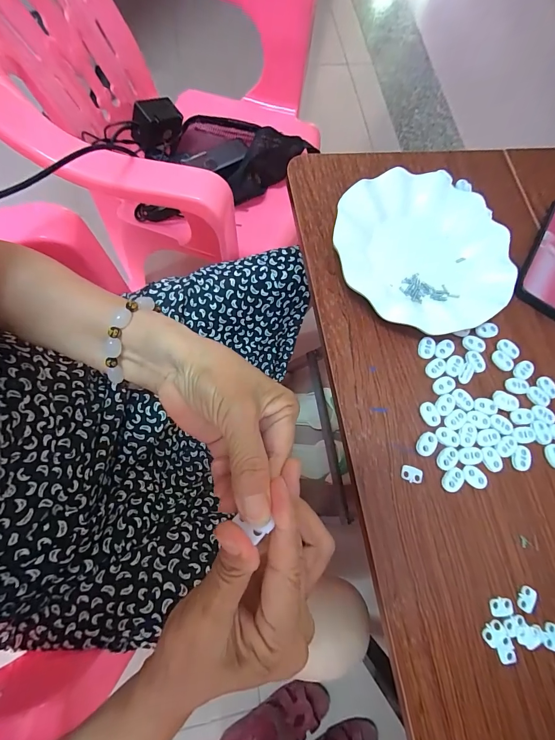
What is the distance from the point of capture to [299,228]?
14.16 inches

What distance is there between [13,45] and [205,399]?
22.97 inches

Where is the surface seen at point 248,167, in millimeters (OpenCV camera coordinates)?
(-51, -354, 578)

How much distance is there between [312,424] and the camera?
0.80 m

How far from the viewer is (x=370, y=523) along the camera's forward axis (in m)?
0.29

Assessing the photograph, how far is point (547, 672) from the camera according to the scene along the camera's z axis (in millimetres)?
262

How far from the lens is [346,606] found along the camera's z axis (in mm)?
353

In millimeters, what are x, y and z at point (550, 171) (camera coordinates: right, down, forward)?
(355, -259, 431)

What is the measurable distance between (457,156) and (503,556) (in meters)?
0.46

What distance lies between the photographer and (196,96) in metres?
0.70

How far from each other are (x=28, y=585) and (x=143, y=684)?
0.589 ft

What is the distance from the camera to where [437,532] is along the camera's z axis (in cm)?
28.4

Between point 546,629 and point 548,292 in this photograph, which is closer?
point 546,629

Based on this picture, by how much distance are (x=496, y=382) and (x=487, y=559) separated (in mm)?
160

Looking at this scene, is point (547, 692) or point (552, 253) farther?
point (552, 253)

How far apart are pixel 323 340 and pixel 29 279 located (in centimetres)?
24.9

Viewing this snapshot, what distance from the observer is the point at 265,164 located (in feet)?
2.19

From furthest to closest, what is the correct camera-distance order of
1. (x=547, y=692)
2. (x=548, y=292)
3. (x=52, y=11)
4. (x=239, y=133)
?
(x=239, y=133) > (x=52, y=11) > (x=548, y=292) > (x=547, y=692)

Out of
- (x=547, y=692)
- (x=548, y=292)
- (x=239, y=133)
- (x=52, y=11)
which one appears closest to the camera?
(x=547, y=692)

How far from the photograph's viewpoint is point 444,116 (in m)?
1.23

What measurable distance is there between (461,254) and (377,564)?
0.33m

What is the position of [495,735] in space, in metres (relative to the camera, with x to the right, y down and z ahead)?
(0.162, 0.271, 0.246)

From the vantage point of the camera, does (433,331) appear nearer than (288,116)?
Yes
